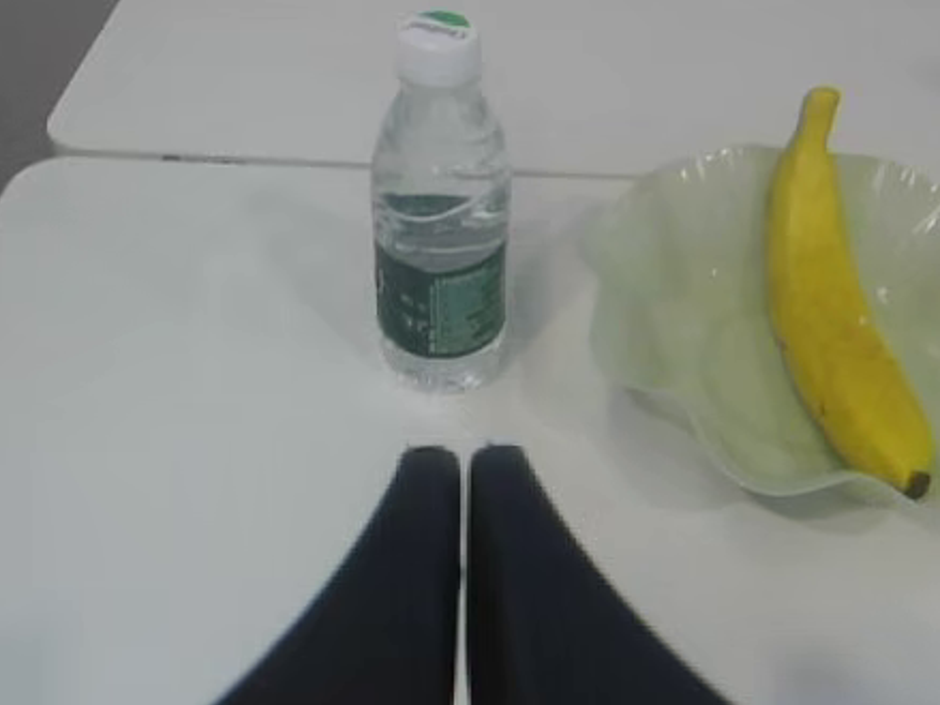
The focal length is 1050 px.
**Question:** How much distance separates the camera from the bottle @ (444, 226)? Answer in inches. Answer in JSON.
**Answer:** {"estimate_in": 16.2}

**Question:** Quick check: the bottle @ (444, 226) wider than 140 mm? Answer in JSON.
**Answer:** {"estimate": false}

